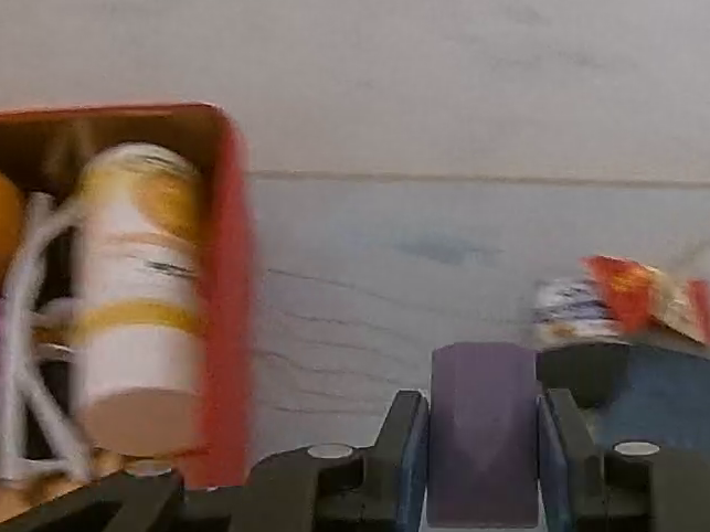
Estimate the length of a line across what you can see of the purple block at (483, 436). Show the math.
Actual size ≈ 3.2 cm
Edges: (483, 343), (483, 527)
Apparent size = 527 - 343 = 184 px
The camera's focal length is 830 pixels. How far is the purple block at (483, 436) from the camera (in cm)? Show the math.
Depth = focal length * actual size / apparent size = 830 * 3.2 / 184 = 14.4 cm
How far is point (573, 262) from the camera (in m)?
0.333
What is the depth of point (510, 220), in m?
0.346
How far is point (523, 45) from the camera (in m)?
0.431
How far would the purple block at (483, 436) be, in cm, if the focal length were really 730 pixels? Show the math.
Depth = focal length * actual size / apparent size = 730 * 3.2 / 184 = 12.7 cm
